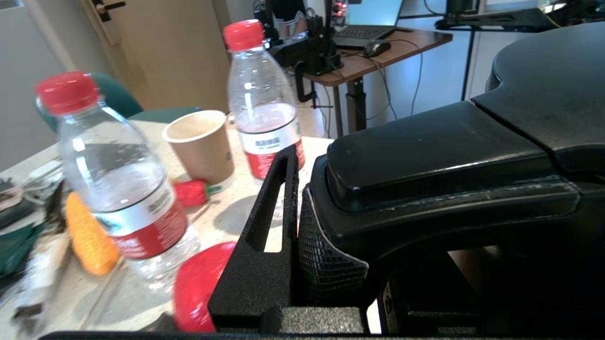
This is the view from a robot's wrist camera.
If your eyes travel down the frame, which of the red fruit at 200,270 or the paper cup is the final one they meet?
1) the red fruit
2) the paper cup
1
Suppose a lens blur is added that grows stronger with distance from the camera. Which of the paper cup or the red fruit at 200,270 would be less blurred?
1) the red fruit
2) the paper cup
1
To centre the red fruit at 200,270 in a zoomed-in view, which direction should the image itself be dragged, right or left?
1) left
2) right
2
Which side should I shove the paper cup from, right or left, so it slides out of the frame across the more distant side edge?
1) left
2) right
1
